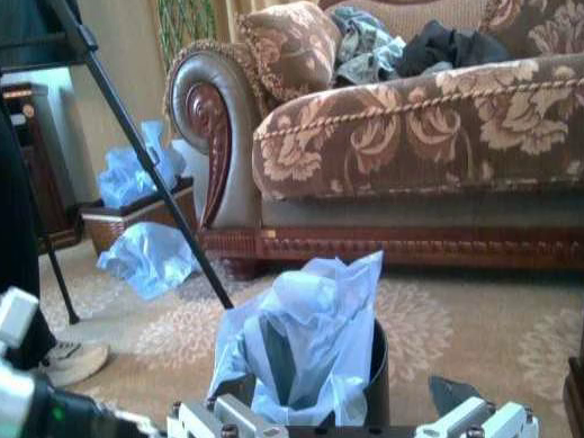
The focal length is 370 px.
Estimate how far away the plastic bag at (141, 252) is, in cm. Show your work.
Physical span ≈ 28.4 cm
Endpoints: (126, 231), (167, 290)
Apparent span = √((167 - 126)² + (290 - 231)²) = 72 px
Depth = focal length × physical span / apparent span = 370 × 28.4 / 72 = 145.9 cm
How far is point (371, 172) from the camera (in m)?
0.997
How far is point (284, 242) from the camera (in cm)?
123.8
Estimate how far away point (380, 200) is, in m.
1.084
